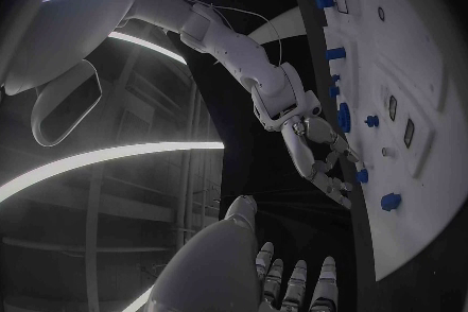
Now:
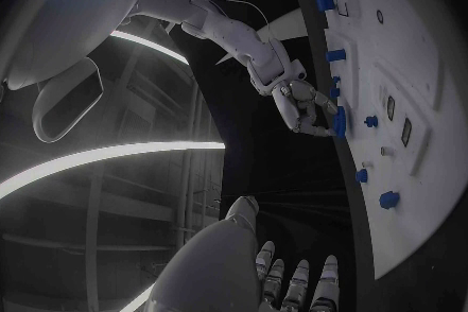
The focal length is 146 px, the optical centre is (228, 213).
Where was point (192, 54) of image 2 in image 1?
[191, 55]
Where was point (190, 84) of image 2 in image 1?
[189, 84]
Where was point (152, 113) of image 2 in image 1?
[151, 113]
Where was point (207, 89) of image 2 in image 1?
[206, 89]
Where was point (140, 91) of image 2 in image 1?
[139, 92]
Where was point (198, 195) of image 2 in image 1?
[198, 195]
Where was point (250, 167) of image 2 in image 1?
[250, 166]
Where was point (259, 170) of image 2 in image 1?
[258, 170]
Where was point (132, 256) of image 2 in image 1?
[132, 257]
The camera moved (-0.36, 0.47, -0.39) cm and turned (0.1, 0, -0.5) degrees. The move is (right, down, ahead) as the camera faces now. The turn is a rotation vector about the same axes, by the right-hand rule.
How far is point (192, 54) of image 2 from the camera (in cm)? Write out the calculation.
Same point in image 1: (191, 55)
Lens distortion: too large to triangulate
Depth ≈ 103.5 cm
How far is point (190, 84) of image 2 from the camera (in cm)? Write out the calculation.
Same point in image 1: (189, 84)
Lens distortion: too large to triangulate
Depth ≈ 259.3 cm
